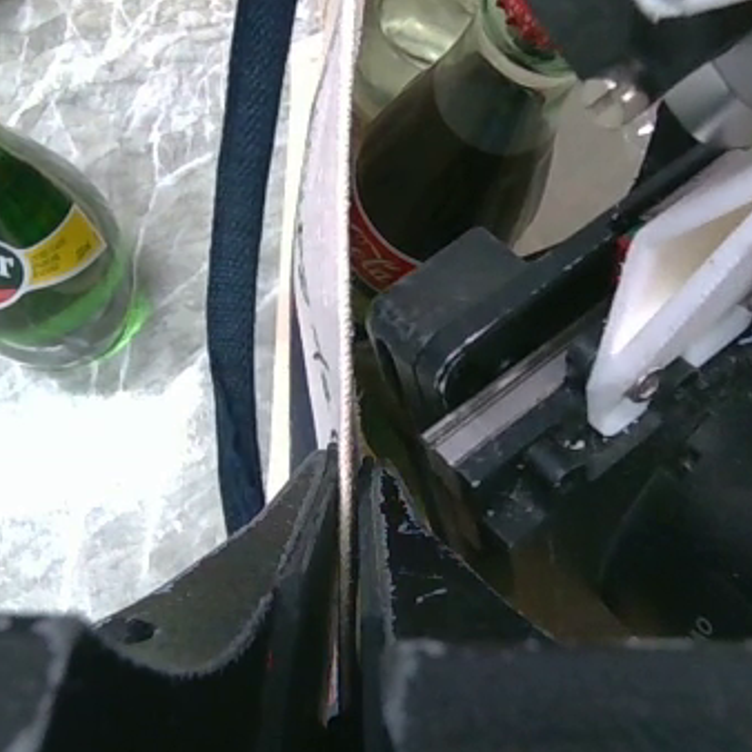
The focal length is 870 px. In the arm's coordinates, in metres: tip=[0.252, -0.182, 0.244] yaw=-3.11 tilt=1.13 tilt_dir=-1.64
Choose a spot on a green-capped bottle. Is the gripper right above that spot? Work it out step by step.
Green-capped bottle: pixel (21, 254)
Going straight down, the gripper lands at: (263, 538)
Offset right in the picture ~ -0.083 m
Offset up in the picture ~ 0.075 m
Picture right, in the arm's axes = (cos(yaw), sin(yaw)) = (cos(-3.11), sin(-3.11)) = (-1.000, -0.032)
Picture up, in the arm's axes = (-sin(yaw), cos(yaw)) = (0.032, -1.000)
Move = offset right * picture right + offset up * picture up = -0.083 * (-1.000, -0.032) + 0.075 * (0.032, -1.000) = (0.085, -0.072) m
New position = tip + move = (0.252, -0.182) + (0.085, -0.072) = (0.337, -0.254) m
Length of the move = sqrt(0.085**2 + (-0.072)**2) = 0.111 m
Lined up (within 0.02 m)? 0.111 >= 0.02, so no
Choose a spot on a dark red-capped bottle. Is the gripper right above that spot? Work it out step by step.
Dark red-capped bottle: pixel (457, 159)
Going straight down, the gripper lands at: (263, 538)
Offset right in the picture ~ 0.031 m
Offset up in the picture ~ 0.083 m
Picture right, in the arm's axes = (cos(yaw), sin(yaw)) = (cos(-3.11), sin(-3.11)) = (-1.000, -0.032)
Picture up, in the arm's axes = (-sin(yaw), cos(yaw)) = (0.032, -1.000)
Move = offset right * picture right + offset up * picture up = 0.031 * (-1.000, -0.032) + 0.083 * (0.032, -1.000) = (-0.028, -0.084) m
New position = tip + move = (0.252, -0.182) + (-0.028, -0.084) = (0.224, -0.266) m
Length of the move = sqrt((-0.028)**2 + (-0.084)**2) = 0.089 m
Lined up (within 0.02 m)? 0.089 >= 0.02, so no
